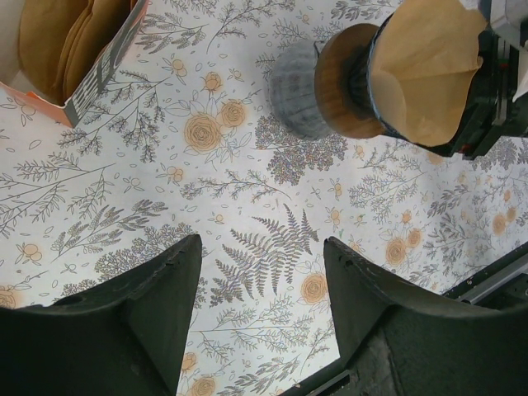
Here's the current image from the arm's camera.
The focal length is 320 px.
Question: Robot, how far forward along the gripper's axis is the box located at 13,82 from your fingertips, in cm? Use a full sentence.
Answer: Depth-wise, along the approach, the box located at 13,82 lies in front of the fingers by 16.2 cm.

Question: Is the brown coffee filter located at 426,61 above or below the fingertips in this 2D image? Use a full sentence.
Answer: The brown coffee filter located at 426,61 appears above the fingertips in the 2D image.

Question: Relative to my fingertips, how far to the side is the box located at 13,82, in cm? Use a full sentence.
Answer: Taken left-right from the claw, the box located at 13,82 is located 20.7 cm to the left.

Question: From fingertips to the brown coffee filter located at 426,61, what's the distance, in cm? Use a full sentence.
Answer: The distance separating the brown coffee filter located at 426,61 from the fingertips is 17.7 cm.

